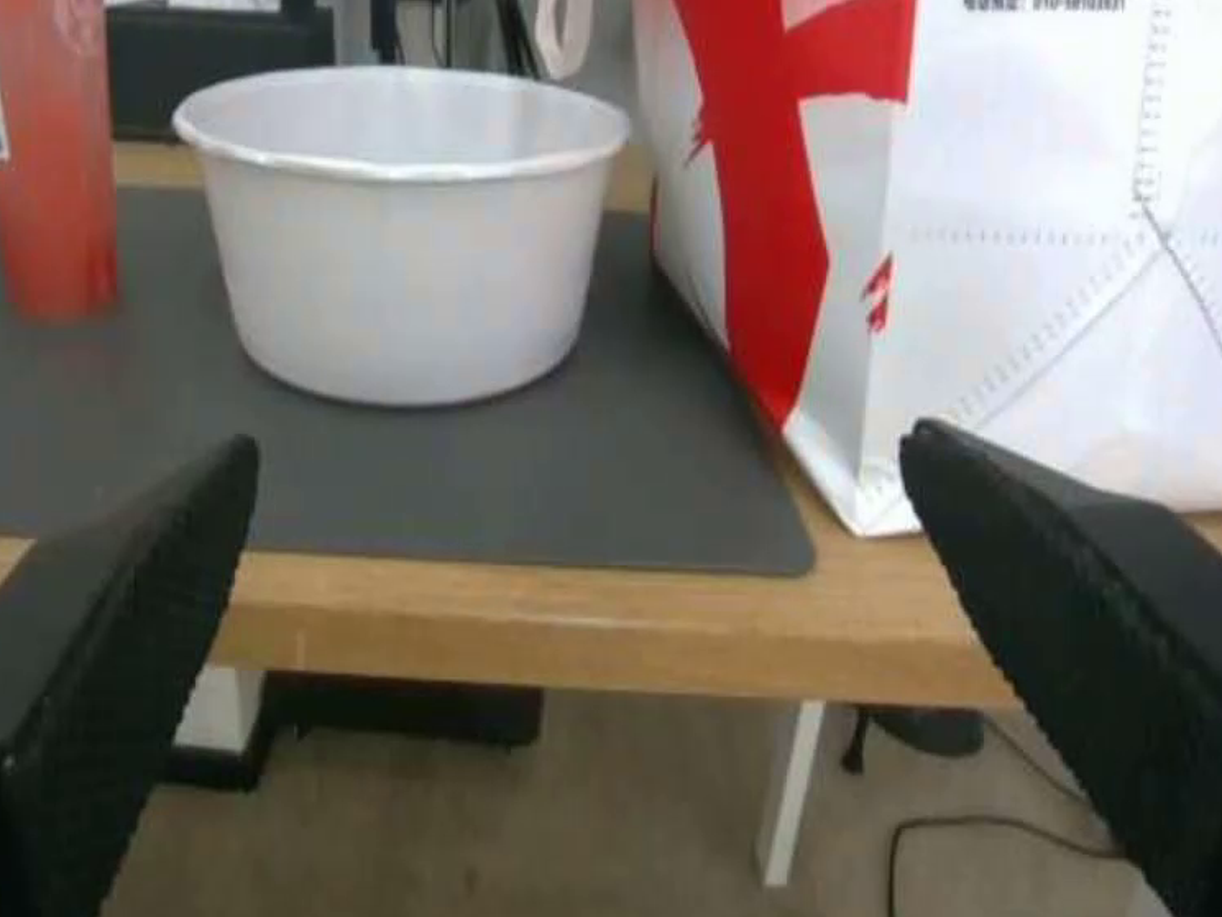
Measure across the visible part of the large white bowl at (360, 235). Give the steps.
Real span ~ 18.3 cm
Endpoints: (215, 235), (595, 235)
Apparent span = 595 - 215 = 380 px
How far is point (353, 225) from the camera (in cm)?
33.5
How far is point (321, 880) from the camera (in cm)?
112.9
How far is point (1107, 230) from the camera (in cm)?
28.9
